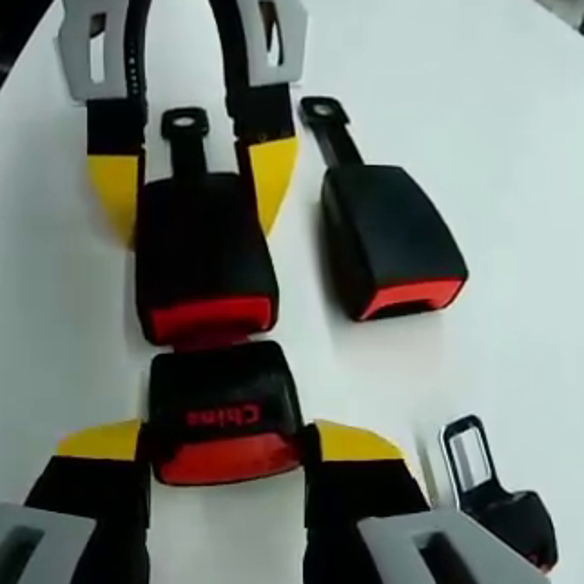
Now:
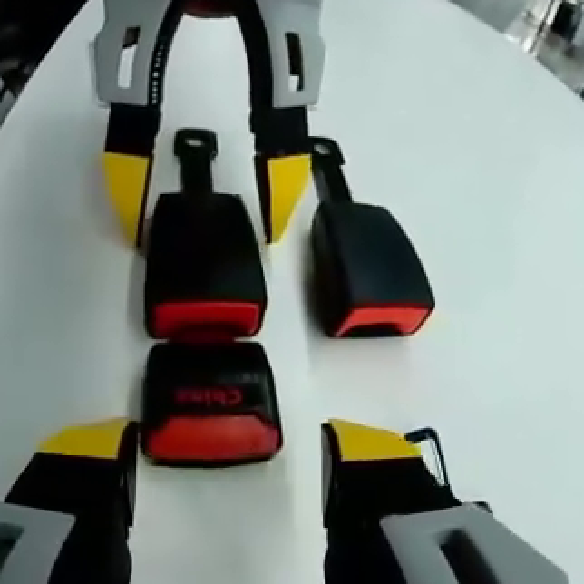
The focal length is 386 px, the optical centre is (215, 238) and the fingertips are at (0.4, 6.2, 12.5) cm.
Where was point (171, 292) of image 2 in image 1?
[168, 295]
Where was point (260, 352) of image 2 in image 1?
[276, 351]
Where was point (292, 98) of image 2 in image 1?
[272, 75]
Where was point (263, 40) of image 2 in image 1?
[235, 12]
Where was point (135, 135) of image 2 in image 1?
[118, 131]
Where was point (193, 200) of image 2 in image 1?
[185, 186]
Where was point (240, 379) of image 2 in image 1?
[256, 385]
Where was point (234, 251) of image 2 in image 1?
[234, 241]
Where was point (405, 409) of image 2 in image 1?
[443, 394]
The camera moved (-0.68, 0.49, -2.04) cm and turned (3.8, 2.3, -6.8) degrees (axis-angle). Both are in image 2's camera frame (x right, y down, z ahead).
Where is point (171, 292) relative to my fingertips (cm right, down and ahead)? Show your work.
Match in image 1: (168, 295)
Lens distortion: small
Corrected for the turn = (168, 295) rotated by (-3.8, -2.3, 6.8) degrees = (143, 315)
Shift in x = 143 - 171 = -28 px
Pixels from centre = 143 - 215 = -72 px
Depth = (focal length · move right - pixels from centre · move ahead) / shift = (386 · (-0.68) - (-72) · (-2.04)) / (-28) = (-262.48 - 146.88) / (-28) = -409.36 / (-28) = 14.6 cm
Right of the camera = (x - centre x) · depth / focal length = (171 - 215) · 14.6 / 386 = -1.7 cm
Down from the camera = (y - centre y) · depth / focal length = (292 - 238) · 14.6 / 386 = 2.0 cm
From the fingertips = (right, down, depth) - fingertips = (-1.7, 2.0, 14.6) - (0.4, 6.2, 12.5) = (-2.1, -4.2, 2.1) cm
Between the fingers? no
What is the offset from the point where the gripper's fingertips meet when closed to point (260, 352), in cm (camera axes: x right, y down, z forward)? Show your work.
Match in image 1: (276, 351)
Lens distortion: small
Corrected for the turn = (276, 351) rotated by (-3.8, -2.3, 6.8) degrees = (246, 384)
Shift in y = 384 - 352 = 32 px
Pixels from centre = 384 - 238 = 146 px
Depth = (focal length · move down - pixels from centre · move ahead) / shift = (386 · 0.49 - 146 · (-2.04)) / 32 = (189.14 - (-297.84)) / 32 = 486.98 / 32 = 15.2 cm
Right of the camera ≈ 1.8 cm
Down from the camera ≈ 4.7 cm
From the fingertips = (right, down, depth) - fingertips = (1.8, 4.7, 15.2) - (0.4, 6.2, 12.5) = (1.4, -1.5, 2.7) cm
Between the fingers? no
